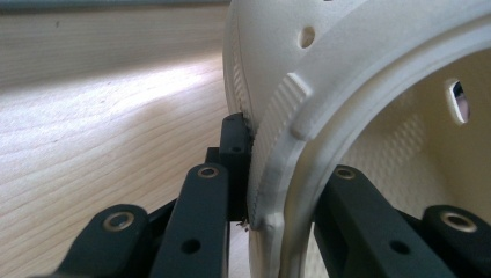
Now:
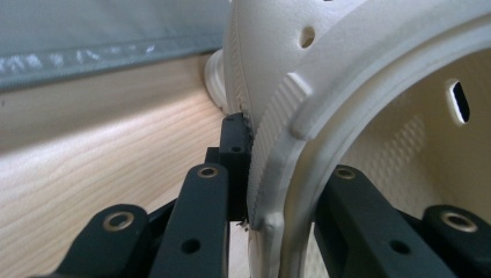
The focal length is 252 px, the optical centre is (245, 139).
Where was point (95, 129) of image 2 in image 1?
[154, 68]
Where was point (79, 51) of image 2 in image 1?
out of view
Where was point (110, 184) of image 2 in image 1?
[170, 133]
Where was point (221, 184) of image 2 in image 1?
on the gripper
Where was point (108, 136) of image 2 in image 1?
[168, 78]
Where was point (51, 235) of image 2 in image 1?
[106, 183]
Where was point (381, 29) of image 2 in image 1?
moved
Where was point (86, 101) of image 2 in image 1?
[145, 35]
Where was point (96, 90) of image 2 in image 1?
[156, 25]
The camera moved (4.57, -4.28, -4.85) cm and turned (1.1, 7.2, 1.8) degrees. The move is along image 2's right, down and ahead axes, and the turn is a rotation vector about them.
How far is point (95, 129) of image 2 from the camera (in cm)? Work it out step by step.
In image 1: (154, 68)
Lens distortion: small
With the camera's turn undone = (154, 68) rotated by (-1.1, -7.2, -1.8) degrees = (115, 73)
Parallax in y = 73 - 129 = -56 px
Pixels from centre = 73 - 139 = -66 px
Depth = (focal length * move down - pixels from centre * move ahead) / parallax = (252 * (-4.28) - (-66) * (-4.85)) / (-56) = (-1078.56 - 320.1) / (-56) = -1398.66 / (-56) = 25.0 cm
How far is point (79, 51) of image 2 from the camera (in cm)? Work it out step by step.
In image 1: out of view, so can't triangulate
Depth by eye: about 25.6 cm
